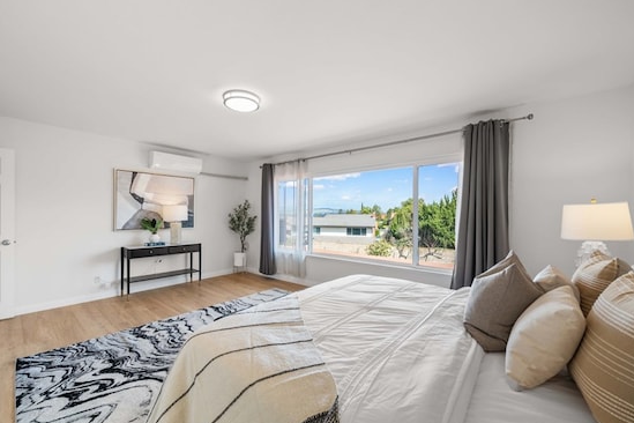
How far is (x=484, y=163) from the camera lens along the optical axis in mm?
3150

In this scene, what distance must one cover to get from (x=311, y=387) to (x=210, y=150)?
476cm

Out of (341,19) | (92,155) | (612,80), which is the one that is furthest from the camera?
(92,155)

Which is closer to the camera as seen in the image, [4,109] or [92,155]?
[4,109]

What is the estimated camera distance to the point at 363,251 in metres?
4.51

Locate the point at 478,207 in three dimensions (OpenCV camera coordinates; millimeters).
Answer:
(1771, -44, 3138)

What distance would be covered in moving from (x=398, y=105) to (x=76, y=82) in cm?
305

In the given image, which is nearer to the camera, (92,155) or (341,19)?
(341,19)

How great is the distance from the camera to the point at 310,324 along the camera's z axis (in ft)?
4.91

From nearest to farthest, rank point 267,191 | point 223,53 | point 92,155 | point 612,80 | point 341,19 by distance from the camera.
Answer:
point 341,19 → point 223,53 → point 612,80 → point 92,155 → point 267,191

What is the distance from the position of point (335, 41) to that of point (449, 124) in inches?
89.0

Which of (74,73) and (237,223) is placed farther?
(237,223)

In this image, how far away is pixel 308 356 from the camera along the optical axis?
44.3 inches

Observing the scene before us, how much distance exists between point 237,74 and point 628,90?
341 centimetres

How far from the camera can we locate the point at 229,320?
147 cm

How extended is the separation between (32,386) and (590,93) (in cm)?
525

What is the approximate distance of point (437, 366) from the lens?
1.08 m

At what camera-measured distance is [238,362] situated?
42.2 inches

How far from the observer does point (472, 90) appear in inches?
104

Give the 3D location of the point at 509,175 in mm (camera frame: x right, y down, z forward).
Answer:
(2096, -397, 3131)

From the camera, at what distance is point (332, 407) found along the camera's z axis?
87 cm

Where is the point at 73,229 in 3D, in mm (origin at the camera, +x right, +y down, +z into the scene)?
(-3412, 249, 3691)

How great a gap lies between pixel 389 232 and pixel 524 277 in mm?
2801
